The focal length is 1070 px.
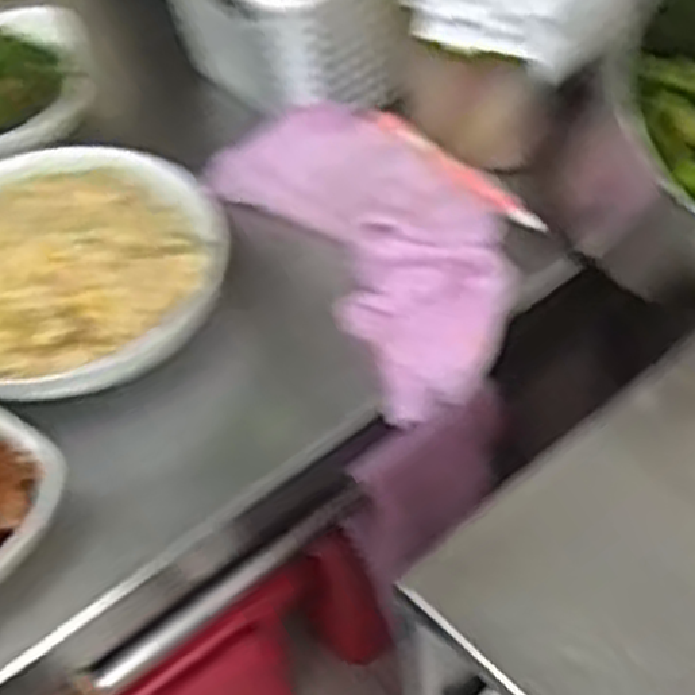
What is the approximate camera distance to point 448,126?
0.793 m

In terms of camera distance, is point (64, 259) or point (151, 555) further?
point (64, 259)

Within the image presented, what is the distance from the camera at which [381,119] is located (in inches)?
32.41

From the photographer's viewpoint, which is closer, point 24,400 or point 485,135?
point 24,400

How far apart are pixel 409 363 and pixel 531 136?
19.9cm

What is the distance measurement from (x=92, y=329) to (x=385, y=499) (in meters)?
0.248

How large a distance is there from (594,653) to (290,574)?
1.776 feet

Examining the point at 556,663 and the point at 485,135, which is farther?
the point at 485,135

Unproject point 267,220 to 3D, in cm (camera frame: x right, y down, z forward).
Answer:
(-5.3, -8.6, 79.5)

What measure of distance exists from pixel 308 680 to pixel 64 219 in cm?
84.6

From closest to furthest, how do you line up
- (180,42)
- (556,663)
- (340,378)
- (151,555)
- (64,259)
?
(556,663) < (151,555) < (64,259) < (340,378) < (180,42)

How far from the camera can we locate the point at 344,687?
1.366 m

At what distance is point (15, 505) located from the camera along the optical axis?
0.592 m

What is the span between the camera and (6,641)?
0.574 meters

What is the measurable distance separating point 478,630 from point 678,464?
0.160m

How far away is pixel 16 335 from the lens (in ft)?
2.164

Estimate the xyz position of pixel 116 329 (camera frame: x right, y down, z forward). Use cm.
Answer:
(-13.3, -0.7, 66.4)

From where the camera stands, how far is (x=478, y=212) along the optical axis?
2.355 feet

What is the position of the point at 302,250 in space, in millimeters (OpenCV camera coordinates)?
(-28, -64, 771)

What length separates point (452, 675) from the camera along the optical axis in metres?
0.747

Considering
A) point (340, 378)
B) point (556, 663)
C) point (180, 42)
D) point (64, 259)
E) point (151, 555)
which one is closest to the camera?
point (556, 663)

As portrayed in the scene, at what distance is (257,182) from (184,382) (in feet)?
0.563

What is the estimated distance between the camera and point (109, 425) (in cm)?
67.9
